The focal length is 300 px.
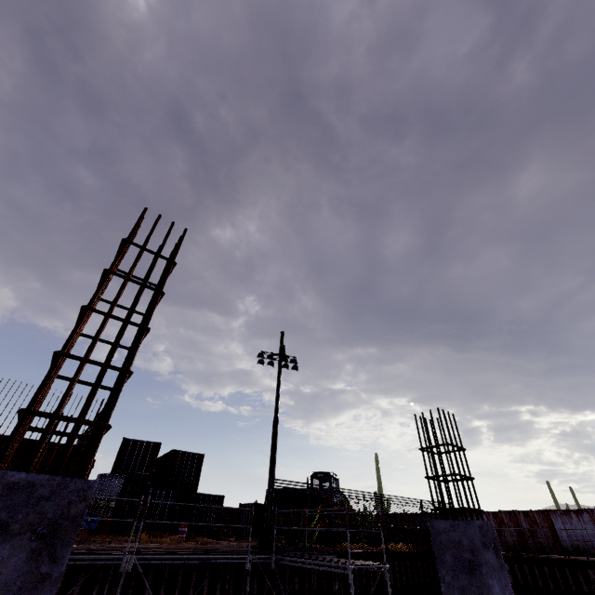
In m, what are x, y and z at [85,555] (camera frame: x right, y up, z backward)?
(-5.67, -6.88, -7.94)

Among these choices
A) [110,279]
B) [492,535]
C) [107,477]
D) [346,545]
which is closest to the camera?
[110,279]

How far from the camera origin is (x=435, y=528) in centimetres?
415

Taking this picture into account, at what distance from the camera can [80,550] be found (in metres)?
8.77

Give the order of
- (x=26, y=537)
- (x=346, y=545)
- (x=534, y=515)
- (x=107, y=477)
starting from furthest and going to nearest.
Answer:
(x=534, y=515) > (x=107, y=477) > (x=346, y=545) > (x=26, y=537)

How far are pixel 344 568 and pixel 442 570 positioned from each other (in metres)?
13.4

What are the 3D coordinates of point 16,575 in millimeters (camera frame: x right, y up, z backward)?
(-1420, -1406, -1502)

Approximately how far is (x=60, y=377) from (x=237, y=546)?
16412 mm

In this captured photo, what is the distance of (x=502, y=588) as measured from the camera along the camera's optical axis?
3.64 meters

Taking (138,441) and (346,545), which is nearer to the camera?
(346,545)

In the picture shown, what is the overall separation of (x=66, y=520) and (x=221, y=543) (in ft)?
64.7

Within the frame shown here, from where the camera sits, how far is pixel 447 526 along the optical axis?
405 cm

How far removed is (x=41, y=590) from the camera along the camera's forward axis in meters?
1.53

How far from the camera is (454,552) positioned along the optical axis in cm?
388

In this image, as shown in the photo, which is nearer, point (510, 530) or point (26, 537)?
point (26, 537)

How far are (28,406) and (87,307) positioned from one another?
0.77 m

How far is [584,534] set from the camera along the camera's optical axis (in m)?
17.4

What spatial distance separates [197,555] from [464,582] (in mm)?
9017

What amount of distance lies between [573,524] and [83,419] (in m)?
27.3

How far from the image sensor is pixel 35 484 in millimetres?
1693

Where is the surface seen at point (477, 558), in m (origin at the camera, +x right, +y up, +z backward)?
(2.22, -3.21, -3.67)

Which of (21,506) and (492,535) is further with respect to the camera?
(492,535)

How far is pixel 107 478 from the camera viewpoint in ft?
52.9
